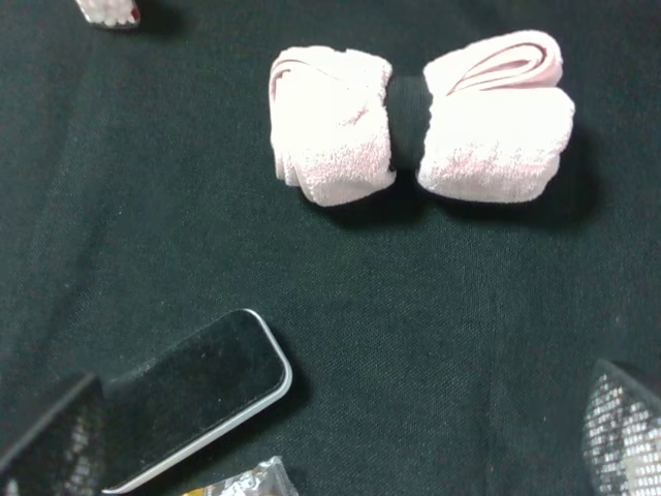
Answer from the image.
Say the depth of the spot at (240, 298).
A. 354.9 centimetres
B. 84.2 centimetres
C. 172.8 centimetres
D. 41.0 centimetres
D
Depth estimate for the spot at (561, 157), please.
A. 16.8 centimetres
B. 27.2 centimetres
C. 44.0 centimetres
C
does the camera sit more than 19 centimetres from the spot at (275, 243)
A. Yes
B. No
A
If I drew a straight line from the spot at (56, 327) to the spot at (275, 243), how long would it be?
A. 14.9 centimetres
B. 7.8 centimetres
A
